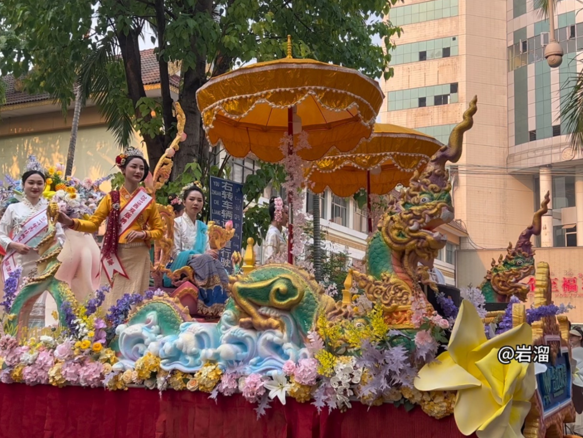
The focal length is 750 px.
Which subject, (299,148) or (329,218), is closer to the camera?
(299,148)

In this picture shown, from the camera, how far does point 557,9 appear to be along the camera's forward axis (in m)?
35.4

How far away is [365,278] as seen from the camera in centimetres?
399

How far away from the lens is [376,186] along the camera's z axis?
31.1ft

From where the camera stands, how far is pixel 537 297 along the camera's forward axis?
14.7 feet

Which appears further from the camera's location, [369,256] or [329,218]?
[329,218]

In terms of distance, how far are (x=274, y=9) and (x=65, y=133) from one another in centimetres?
1092

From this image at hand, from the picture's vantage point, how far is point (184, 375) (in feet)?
14.2

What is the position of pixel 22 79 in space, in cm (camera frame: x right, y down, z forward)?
(-663, -343, 1833)

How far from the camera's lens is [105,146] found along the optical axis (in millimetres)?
19641

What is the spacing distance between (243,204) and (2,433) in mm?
6304

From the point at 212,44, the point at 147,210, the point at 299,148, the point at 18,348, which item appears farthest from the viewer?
the point at 212,44

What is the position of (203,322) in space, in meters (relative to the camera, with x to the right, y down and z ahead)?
(-0.55, 0.65, 4.68)

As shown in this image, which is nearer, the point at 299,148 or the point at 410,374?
the point at 410,374

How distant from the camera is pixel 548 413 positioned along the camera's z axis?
13.1 feet

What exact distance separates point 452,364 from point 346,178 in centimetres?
579

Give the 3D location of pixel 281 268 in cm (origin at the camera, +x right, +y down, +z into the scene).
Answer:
(-6, 28, 423)

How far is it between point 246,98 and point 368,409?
10.6 ft

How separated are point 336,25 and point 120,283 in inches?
267

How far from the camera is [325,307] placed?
410 cm

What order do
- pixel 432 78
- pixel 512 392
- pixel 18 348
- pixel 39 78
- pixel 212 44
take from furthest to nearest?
pixel 432 78 > pixel 39 78 > pixel 212 44 > pixel 18 348 > pixel 512 392

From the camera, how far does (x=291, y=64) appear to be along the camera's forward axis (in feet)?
19.6

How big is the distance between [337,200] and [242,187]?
1493 centimetres
